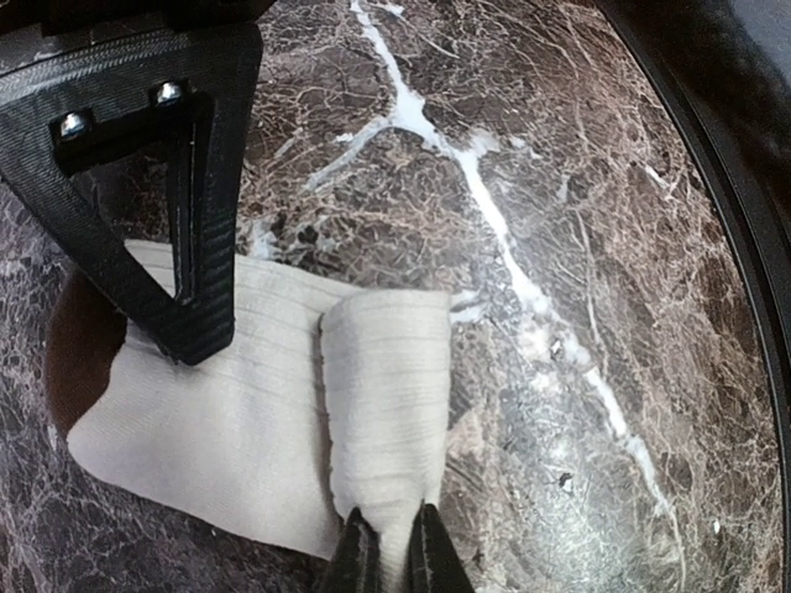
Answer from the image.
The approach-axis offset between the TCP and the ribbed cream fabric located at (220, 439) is 17 mm.
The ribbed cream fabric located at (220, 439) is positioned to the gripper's left.
